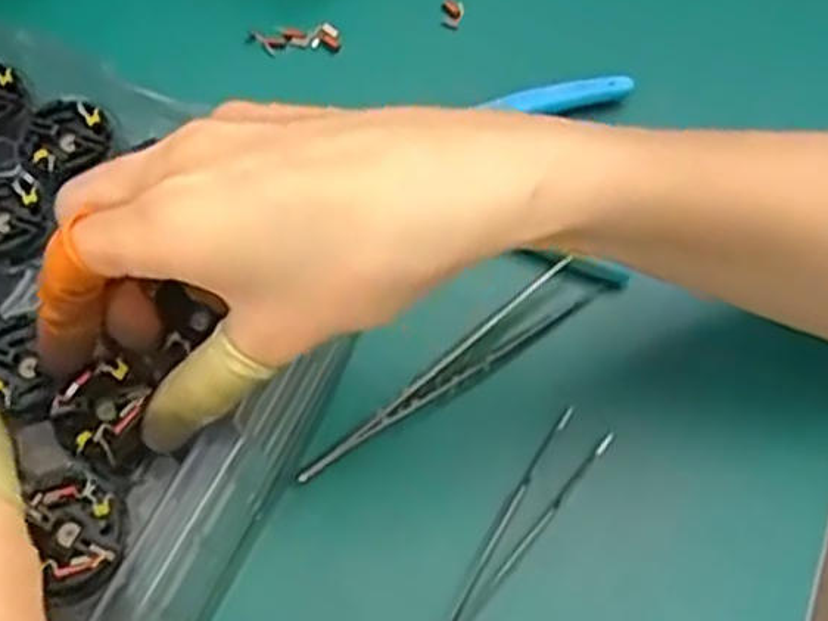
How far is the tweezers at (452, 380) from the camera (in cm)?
35.1
